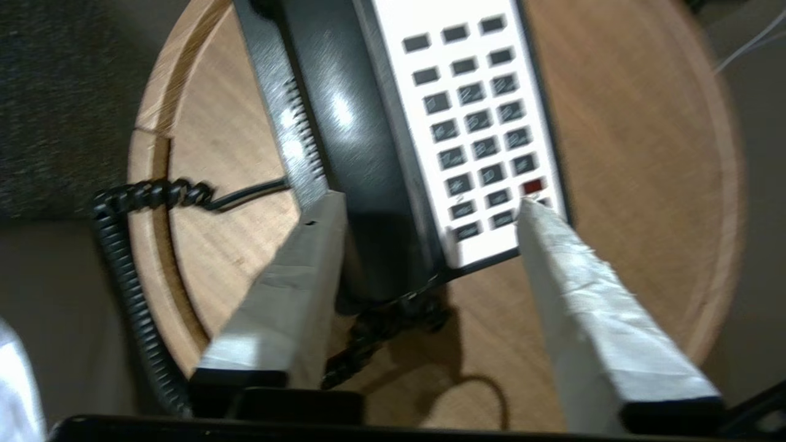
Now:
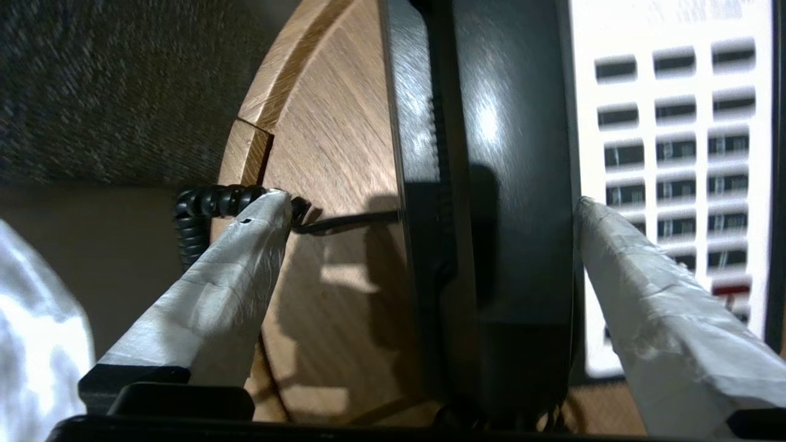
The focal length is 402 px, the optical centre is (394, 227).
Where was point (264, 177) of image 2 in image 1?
[171, 172]
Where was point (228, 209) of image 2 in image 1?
[143, 202]
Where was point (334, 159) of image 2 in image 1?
[227, 149]
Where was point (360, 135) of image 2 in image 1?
[245, 127]
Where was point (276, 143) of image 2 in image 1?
[175, 144]
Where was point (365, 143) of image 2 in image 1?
[251, 132]
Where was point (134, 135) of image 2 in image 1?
[38, 171]
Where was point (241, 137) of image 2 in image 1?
[143, 144]
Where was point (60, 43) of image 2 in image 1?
out of view
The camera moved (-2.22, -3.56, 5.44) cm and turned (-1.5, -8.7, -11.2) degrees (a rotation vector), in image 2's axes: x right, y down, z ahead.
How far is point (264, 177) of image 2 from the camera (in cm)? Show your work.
Match in image 1: (171, 172)
Lens distortion: small
Corrected for the turn = (171, 172) rotated by (1.5, 8.7, 11.2) degrees = (259, 131)
Shift in y = 131 - 177 = -46 px
Pixels from centre = 131 - 227 = -96 px
Depth = (focal length * move down - pixels from centre * move ahead) / shift = (402 * (-3.56) - (-96) * 5.44) / (-46) = (-1431.12 - (-522.24)) / (-46) = -908.88 / (-46) = 19.8 cm
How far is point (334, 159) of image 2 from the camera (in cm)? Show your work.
Match in image 1: (227, 149)
Lens distortion: small
Corrected for the turn = (227, 149) rotated by (1.5, 8.7, 11.2) degrees = (312, 118)
Shift in y = 118 - 159 = -41 px
Pixels from centre = 118 - 227 = -109 px
Depth = (focal length * move down - pixels from centre * move ahead) / shift = (402 * (-3.56) - (-109) * 5.44) / (-41) = (-1431.12 - (-592.96)) / (-41) = -838.16 / (-41) = 20.4 cm
